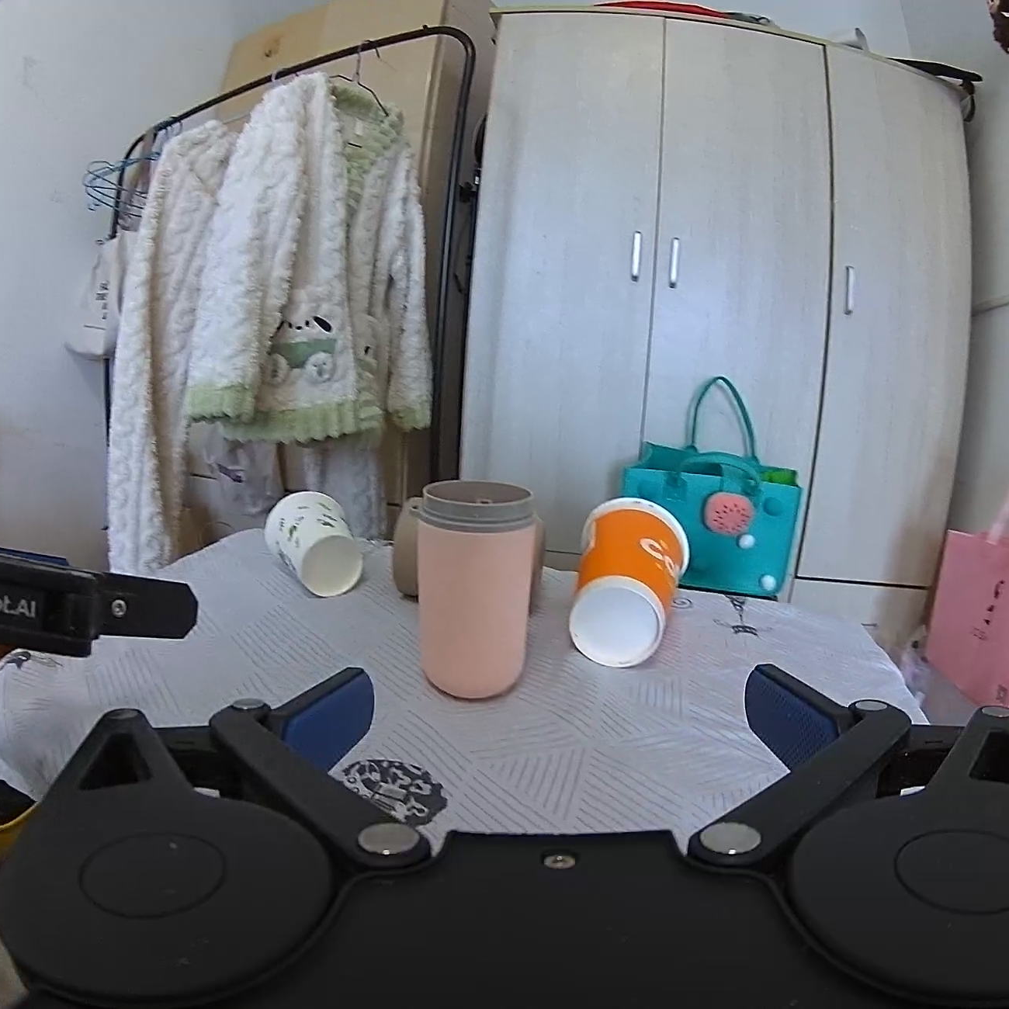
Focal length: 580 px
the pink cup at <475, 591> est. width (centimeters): 5.9
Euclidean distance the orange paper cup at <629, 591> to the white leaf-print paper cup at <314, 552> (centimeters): 23.2
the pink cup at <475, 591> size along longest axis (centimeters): 12.1
